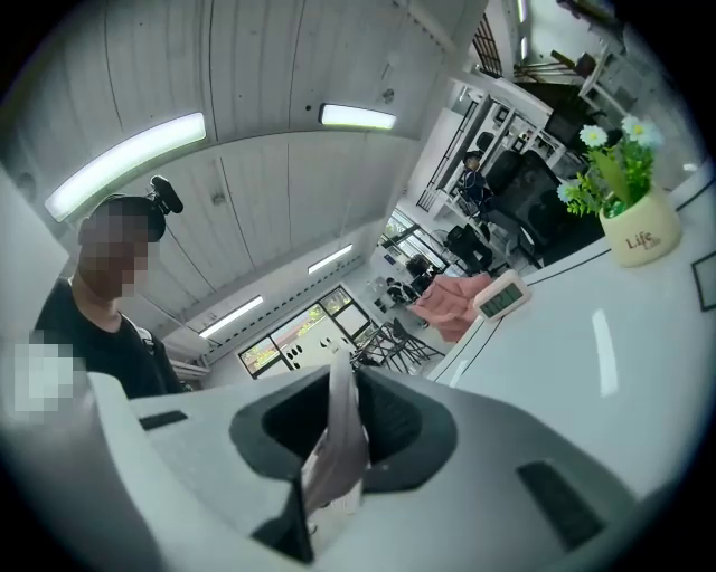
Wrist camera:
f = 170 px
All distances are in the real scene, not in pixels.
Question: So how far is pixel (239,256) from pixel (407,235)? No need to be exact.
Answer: 14 feet

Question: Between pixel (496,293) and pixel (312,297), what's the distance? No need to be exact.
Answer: 15 feet

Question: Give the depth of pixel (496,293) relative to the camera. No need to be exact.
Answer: 1 foot

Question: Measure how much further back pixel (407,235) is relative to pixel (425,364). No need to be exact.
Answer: 8 feet

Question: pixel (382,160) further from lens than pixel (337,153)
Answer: yes

